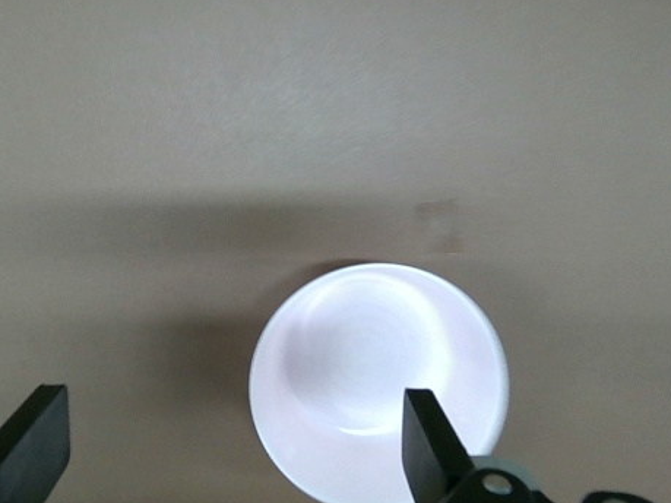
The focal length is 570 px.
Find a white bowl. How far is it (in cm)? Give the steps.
Location: (367, 332)
Opposite edges: (272, 460), (479, 309)
Size in pixels = √((479 - 272)² + (460 - 309)²) = 256 px
Physical size ≈ 12.4 cm
Distance from the camera = focal length × physical size / size in pixels = 570 × 12.4 / 256 = 27.6 cm
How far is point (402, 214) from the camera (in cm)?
30.3
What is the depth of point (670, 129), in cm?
30.0
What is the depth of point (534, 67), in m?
0.30
